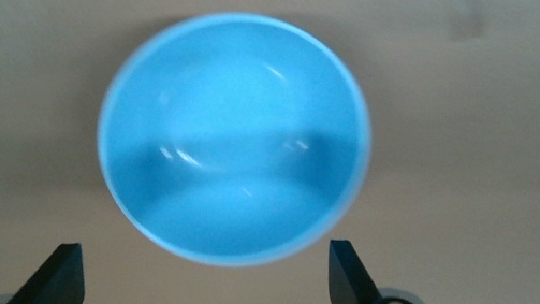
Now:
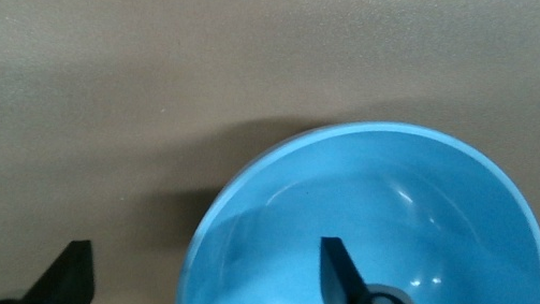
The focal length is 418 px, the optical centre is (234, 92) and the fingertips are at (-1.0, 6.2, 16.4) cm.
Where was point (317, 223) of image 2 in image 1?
[213, 94]
